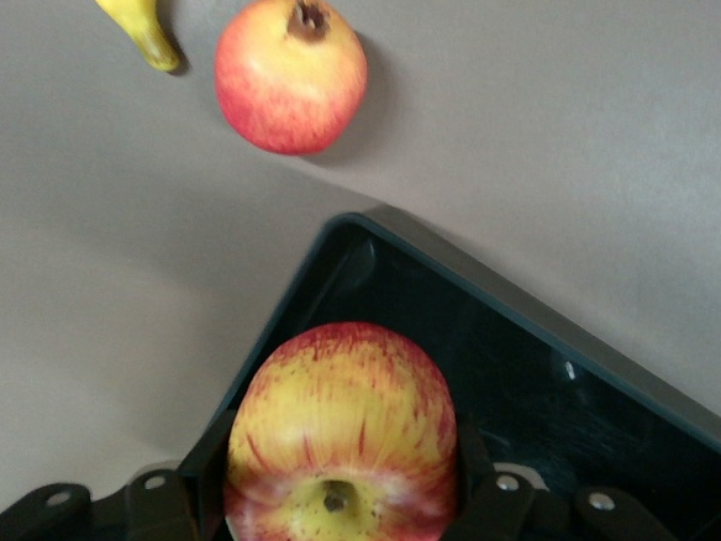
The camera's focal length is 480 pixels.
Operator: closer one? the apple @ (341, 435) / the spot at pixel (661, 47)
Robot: The apple @ (341, 435) is nearer the lens.
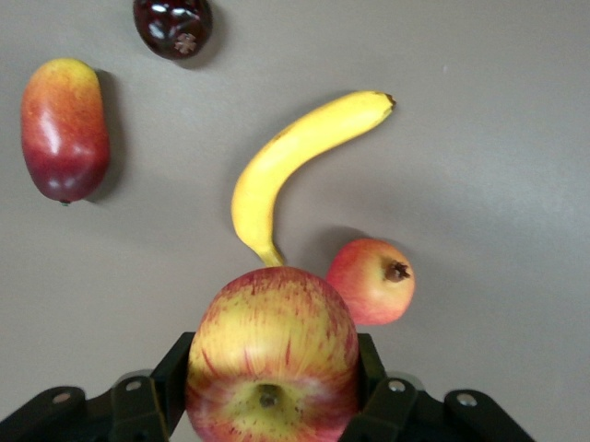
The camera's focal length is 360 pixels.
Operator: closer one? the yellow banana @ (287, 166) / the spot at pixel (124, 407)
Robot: The spot at pixel (124, 407) is nearer the lens.
